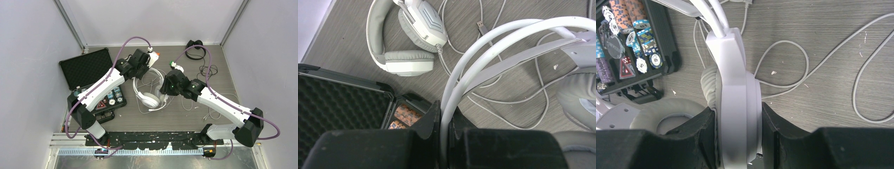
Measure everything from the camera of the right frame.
**Question:** Give me the fingertip distance to the white headset at (x=733, y=52).
**Answer:** 6 cm.

